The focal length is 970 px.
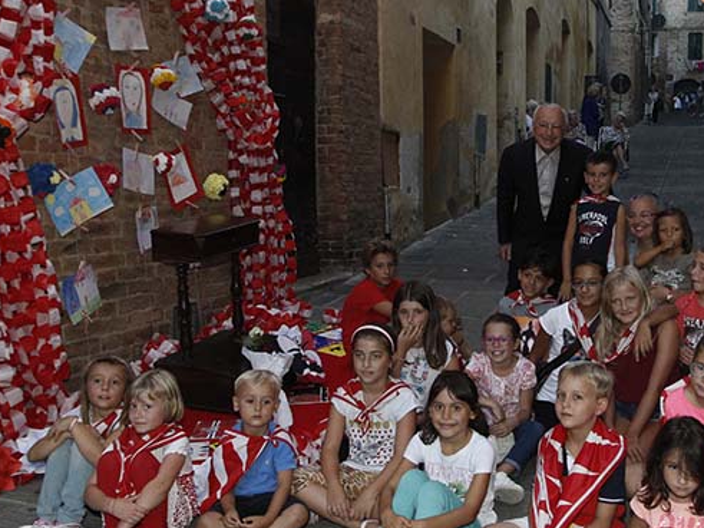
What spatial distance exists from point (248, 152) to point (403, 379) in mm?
3074

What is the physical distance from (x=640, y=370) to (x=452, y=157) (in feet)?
28.4

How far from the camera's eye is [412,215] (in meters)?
11.0

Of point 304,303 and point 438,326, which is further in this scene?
point 304,303

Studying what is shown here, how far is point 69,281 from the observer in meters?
5.65

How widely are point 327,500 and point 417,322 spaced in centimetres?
112

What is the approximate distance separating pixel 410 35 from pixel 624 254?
5.93 m

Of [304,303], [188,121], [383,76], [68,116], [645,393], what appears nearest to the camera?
[645,393]

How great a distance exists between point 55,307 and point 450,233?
7284mm

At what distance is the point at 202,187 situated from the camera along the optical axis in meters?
6.97

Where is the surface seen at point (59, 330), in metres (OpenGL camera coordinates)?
(-1.54, -0.35, -5.32)

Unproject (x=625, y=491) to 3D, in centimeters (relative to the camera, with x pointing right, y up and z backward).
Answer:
(106, -88, -371)

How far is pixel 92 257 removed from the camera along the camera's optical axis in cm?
585

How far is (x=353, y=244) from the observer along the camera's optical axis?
959cm

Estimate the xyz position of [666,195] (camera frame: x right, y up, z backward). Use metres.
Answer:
(4.52, 0.98, -13.69)

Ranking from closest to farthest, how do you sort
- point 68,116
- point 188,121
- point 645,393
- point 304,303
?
point 645,393 < point 68,116 < point 188,121 < point 304,303

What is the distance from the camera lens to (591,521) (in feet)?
11.3

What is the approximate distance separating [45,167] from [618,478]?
3.48m

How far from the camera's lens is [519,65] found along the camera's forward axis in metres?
17.1

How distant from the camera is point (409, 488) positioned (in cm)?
366

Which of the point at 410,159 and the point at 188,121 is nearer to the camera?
the point at 188,121

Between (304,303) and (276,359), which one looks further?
(304,303)

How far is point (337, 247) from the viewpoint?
9.48m
